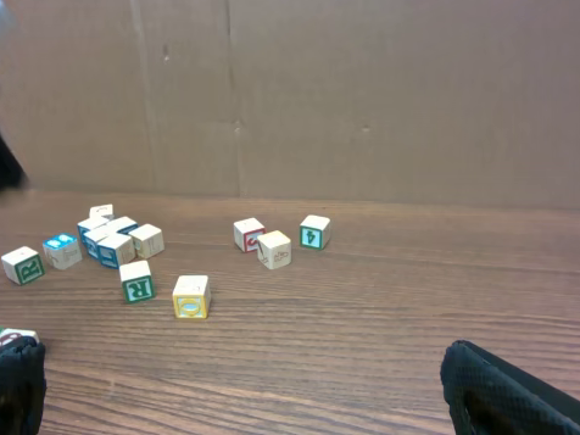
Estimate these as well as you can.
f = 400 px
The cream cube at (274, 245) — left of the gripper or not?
Nope
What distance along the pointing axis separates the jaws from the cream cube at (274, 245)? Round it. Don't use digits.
Thirty-two centimetres
